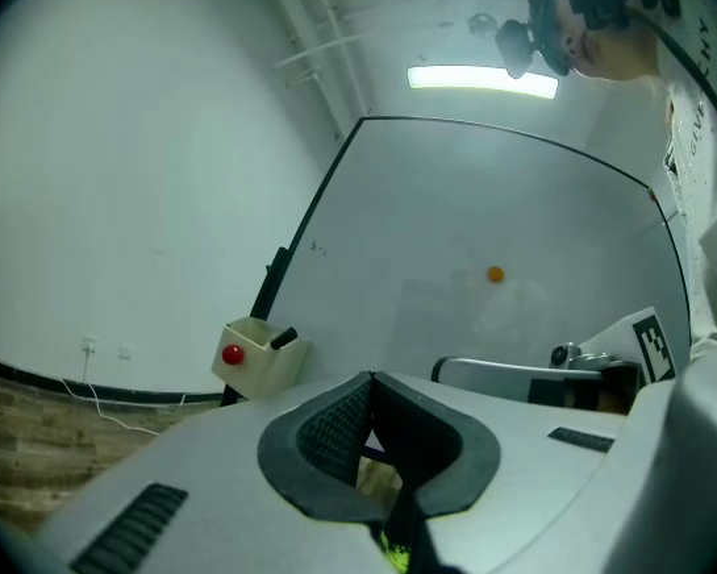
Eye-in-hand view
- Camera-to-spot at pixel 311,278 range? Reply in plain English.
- 420 mm, roughly.
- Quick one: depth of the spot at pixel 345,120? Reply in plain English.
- I'd say 1961 mm.
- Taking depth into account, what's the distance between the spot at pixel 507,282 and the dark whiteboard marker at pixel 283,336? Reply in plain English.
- 412 mm
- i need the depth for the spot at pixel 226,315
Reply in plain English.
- The spot at pixel 226,315 sits about 1646 mm away.
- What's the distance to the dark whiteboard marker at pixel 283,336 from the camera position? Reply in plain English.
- Approximately 282 mm.
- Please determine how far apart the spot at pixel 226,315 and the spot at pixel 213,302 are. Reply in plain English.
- Roughly 190 mm.
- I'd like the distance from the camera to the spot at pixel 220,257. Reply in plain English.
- It's about 1484 mm away.
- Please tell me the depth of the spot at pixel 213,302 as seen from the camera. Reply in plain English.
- Looks like 1511 mm.
